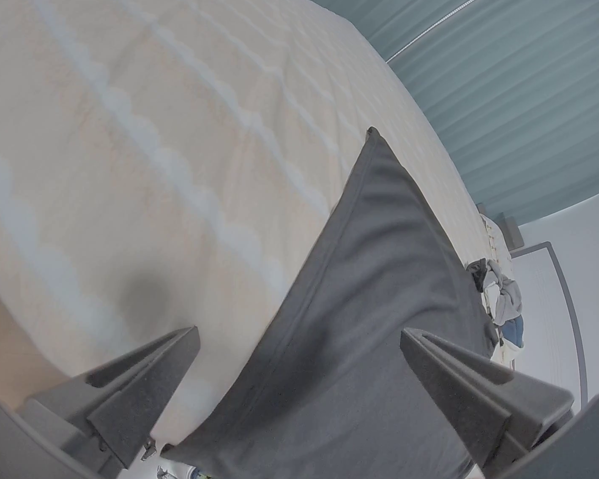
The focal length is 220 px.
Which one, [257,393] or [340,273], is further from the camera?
[340,273]

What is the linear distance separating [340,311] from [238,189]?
0.343ft

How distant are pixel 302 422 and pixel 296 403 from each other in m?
0.016

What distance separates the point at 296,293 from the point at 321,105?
0.710 feet

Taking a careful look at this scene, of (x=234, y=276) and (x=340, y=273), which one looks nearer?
(x=234, y=276)

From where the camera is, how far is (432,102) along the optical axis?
120.0cm

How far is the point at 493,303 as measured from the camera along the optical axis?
0.547m

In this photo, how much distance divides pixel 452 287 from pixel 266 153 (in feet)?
1.165

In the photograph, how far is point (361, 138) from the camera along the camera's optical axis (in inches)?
10.72

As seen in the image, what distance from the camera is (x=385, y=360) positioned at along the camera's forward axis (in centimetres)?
15.9

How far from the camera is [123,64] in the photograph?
9.1 cm

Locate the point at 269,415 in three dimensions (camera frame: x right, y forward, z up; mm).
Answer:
(-16, 98, -94)

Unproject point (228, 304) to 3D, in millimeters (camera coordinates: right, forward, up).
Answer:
(-36, 106, -33)

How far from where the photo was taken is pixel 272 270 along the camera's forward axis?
0.129 m

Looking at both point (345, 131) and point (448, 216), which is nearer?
point (345, 131)

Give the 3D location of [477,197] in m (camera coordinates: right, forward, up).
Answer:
(1.494, 1.506, 0.331)

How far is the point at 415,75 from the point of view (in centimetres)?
112.9

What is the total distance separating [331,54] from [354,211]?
361mm

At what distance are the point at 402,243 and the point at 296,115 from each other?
0.175m

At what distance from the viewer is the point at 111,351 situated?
2.71 inches

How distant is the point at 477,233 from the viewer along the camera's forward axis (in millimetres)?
820

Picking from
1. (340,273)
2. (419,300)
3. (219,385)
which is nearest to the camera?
(219,385)

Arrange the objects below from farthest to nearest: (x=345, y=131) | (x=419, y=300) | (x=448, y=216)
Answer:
(x=448, y=216) → (x=345, y=131) → (x=419, y=300)
